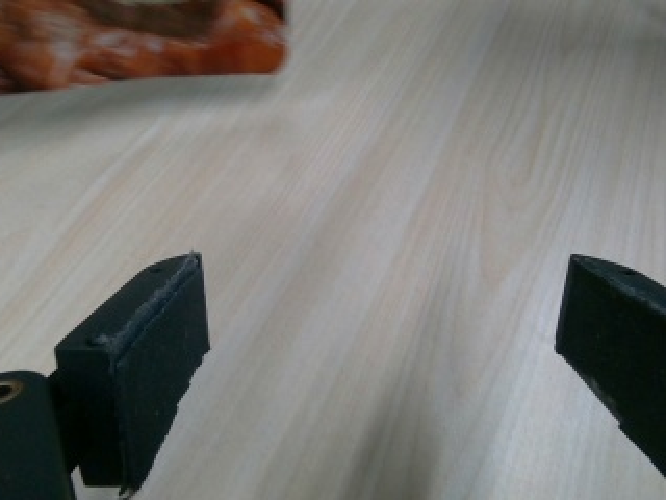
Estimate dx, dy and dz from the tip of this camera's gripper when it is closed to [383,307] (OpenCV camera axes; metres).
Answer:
(0.006, 0.013, 0.046)

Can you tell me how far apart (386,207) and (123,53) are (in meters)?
0.124

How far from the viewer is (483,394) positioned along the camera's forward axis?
0.471 feet

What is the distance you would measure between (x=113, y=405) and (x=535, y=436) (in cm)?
12.4

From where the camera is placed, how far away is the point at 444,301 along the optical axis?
0.161 metres

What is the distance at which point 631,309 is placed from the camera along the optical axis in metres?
0.076

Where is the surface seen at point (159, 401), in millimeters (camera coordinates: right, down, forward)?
(-29, 25, 76)

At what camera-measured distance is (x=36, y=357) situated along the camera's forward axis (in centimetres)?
14.7

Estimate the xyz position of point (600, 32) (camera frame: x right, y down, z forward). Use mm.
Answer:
(152, -124, 251)

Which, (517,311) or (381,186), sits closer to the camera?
(517,311)

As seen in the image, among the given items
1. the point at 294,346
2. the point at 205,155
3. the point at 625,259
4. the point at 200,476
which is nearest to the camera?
the point at 200,476

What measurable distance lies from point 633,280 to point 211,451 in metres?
0.118

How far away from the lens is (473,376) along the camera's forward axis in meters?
0.147

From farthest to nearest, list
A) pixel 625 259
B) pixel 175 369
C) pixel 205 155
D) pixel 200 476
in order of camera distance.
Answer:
pixel 205 155
pixel 625 259
pixel 200 476
pixel 175 369

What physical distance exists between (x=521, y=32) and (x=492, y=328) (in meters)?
0.183

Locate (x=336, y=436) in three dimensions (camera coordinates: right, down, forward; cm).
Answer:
(0.1, 5.6, 13.6)

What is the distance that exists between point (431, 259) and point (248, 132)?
0.099m

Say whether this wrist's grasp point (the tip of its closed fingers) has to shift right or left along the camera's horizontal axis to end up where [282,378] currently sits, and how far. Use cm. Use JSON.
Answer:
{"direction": "left", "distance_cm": 2.9}

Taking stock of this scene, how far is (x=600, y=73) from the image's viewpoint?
9.13 inches

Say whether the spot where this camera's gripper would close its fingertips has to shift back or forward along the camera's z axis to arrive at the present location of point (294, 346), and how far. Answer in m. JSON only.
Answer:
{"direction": "forward", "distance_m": 0.038}

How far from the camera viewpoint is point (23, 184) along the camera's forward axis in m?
0.185

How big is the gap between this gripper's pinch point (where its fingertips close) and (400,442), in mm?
56

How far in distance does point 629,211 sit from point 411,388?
122 mm

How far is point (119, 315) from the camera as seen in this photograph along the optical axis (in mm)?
71

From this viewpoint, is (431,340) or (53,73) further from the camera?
(53,73)

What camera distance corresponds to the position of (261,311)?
157 millimetres

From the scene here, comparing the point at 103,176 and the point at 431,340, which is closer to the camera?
the point at 431,340
